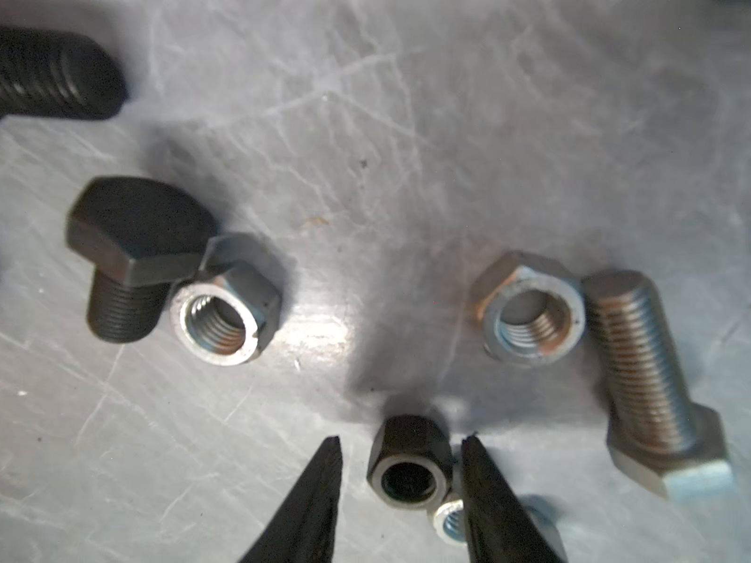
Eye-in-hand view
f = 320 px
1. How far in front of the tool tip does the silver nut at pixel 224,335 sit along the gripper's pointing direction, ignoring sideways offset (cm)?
1.0
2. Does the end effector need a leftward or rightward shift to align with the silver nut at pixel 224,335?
left
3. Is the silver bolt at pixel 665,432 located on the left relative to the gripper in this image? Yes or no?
No
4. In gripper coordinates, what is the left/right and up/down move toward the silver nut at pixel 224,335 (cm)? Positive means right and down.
(-5.1, -3.4)
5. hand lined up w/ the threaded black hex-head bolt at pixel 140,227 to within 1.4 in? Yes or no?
No
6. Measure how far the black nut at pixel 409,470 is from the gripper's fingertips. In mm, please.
8
